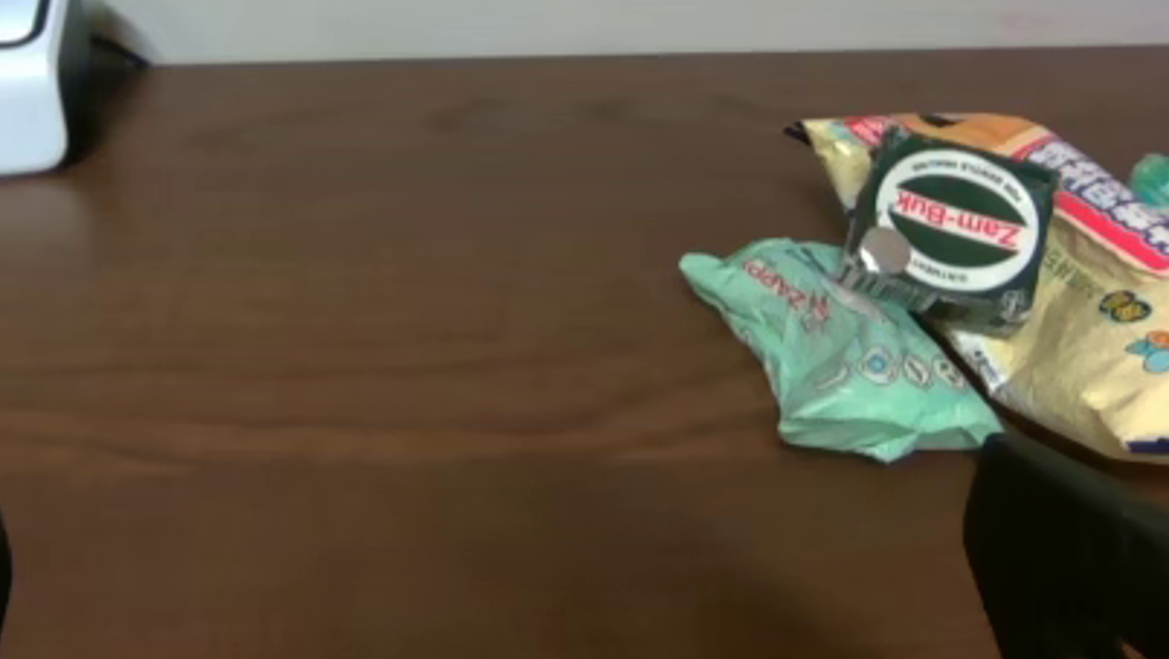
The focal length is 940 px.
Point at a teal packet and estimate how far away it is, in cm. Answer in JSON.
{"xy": [874, 396], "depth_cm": 30.7}
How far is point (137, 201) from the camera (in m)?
0.47
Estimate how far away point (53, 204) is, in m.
0.47
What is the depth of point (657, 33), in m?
0.61
